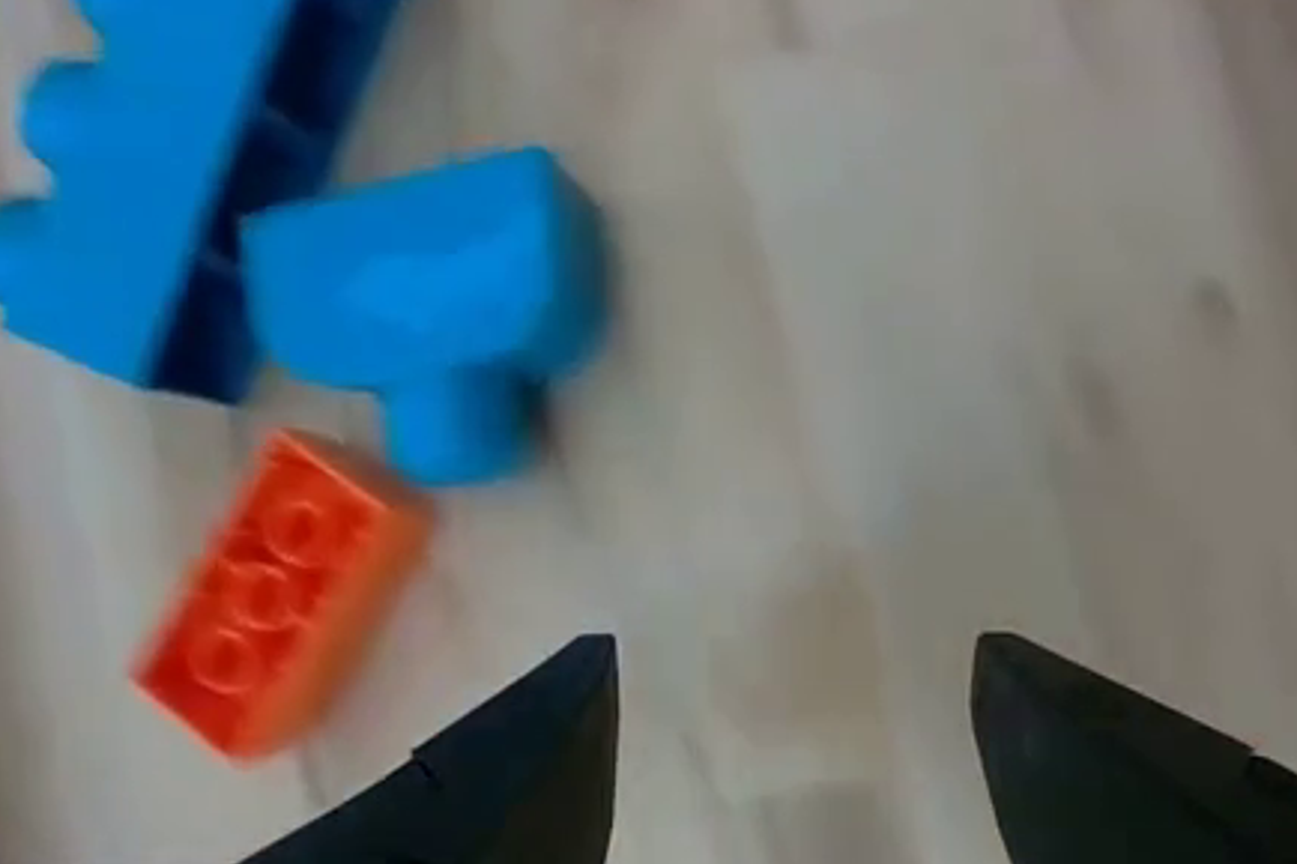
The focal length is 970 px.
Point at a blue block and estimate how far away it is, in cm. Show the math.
Position in the image: (428, 267)
Endpoints: (403, 177), (479, 482)
Size in the image = sqrt((479 - 403)^2 + (482 - 177)^2) = 314 px
Actual size ≈ 6.0 cm
Depth = focal length * actual size / size in the image = 970 * 6.0 / 314 = 18.5 cm
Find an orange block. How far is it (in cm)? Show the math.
Position in the image: (279, 590)
Endpoints: (207, 742), (366, 455)
Size in the image = sqrt((366 - 207)^2 + (742 - 455)^2) = 328 px
Actual size ≈ 6.8 cm
Depth = focal length * actual size / size in the image = 970 * 6.8 / 328 = 20.1 cm
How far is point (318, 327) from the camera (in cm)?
18.7
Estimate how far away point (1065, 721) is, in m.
0.08
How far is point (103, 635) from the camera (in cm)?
23.1
